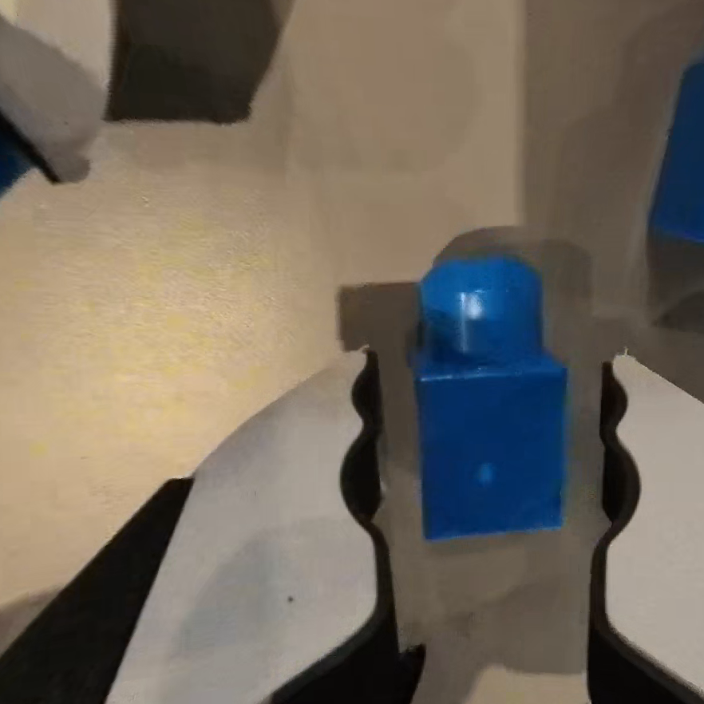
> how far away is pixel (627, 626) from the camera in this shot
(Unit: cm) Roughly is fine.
Somewhere near 6 cm.
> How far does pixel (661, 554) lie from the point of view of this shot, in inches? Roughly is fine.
3 in or so.
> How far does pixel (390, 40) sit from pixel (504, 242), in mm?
Estimated: 48 mm.
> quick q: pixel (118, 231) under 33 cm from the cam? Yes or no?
Yes.
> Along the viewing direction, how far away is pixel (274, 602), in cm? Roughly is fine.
7 cm from the camera.
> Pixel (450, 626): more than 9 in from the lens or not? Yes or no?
No.
